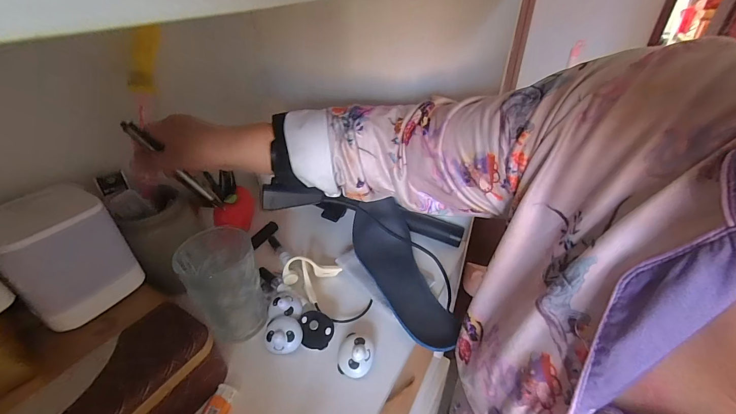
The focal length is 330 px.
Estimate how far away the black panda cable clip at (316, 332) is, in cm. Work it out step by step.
Opposite edges: (316, 310), (316, 350)
Physical size ≈ 4.7 cm
Size in the image = 350 - 310 = 40 px
Distance from the camera = focal length * physical size / size in the image = 330 * 4.7 / 40 = 38.8 cm
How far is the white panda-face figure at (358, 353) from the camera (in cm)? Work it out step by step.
Opposite edges: (355, 332), (355, 379)
Physical size ≈ 5.2 cm
Size in the image = 379 - 332 = 47 px
Distance from the camera = focal length * physical size / size in the image = 330 * 5.2 / 47 = 36.5 cm
